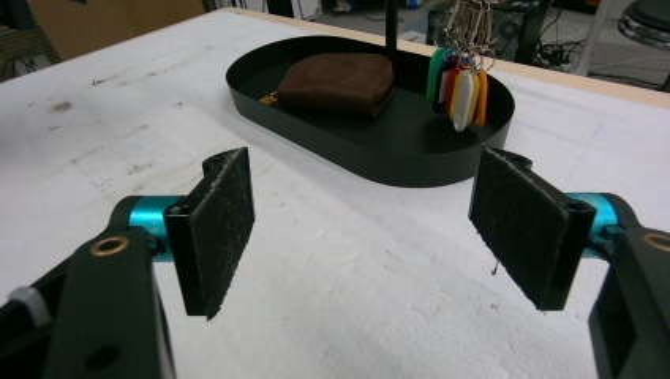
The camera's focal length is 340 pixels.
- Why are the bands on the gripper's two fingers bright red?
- The bands on the gripper's fingers are actually teal blue, not red.
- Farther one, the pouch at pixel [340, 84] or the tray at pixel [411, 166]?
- the pouch
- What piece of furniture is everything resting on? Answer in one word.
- Table
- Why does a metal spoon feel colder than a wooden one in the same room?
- Metal conducts heat away from your hand faster than wood does.
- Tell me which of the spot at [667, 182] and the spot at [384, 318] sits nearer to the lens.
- the spot at [384, 318]
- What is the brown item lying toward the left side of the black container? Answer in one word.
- Pouch
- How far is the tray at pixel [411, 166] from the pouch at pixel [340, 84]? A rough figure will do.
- 5 inches
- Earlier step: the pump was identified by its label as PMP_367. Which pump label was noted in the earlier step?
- PMP_367
